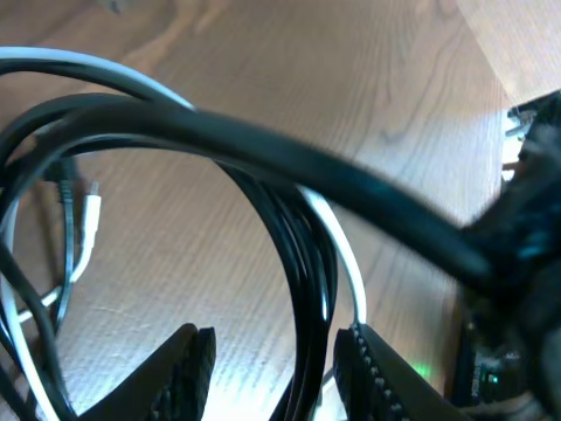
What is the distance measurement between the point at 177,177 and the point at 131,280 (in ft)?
0.212

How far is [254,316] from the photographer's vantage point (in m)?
0.239

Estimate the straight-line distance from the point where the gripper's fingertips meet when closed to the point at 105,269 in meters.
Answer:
0.125

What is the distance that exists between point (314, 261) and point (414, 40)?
49.2cm

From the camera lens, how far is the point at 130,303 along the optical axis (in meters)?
0.191

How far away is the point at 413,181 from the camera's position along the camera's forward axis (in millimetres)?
412

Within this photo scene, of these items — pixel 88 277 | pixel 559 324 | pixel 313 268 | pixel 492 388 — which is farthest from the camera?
pixel 492 388

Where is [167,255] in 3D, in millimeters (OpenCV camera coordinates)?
(-63, 25, 210)

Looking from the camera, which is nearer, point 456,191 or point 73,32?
point 73,32

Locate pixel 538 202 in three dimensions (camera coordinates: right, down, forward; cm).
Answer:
(2.1, -0.1, 3.1)

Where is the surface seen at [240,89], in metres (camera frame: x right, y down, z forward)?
(-0.029, -0.087, 0.272)

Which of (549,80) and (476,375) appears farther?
(549,80)

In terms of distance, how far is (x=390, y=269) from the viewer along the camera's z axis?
1.148ft

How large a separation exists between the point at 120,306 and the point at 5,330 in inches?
2.02

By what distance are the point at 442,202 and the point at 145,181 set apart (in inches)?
13.95

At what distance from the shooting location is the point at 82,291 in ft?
0.583

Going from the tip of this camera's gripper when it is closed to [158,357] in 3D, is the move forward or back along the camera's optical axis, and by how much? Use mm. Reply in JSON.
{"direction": "back", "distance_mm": 22}

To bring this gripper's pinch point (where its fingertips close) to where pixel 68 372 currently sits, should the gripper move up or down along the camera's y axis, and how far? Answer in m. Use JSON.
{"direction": "down", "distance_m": 0.039}

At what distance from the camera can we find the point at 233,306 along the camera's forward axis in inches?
9.10

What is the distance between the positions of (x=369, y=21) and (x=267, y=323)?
35.2cm

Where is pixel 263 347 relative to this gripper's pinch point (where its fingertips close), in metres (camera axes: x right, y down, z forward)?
(-0.009, 0.053, 0.144)

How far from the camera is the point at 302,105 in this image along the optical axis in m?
0.314

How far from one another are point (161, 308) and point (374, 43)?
361 millimetres

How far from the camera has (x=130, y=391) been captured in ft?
0.201

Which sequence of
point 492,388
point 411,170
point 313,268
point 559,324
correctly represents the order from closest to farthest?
point 559,324 → point 313,268 → point 492,388 → point 411,170

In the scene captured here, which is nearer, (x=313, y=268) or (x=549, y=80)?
(x=313, y=268)

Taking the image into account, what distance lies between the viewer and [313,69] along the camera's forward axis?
335 millimetres
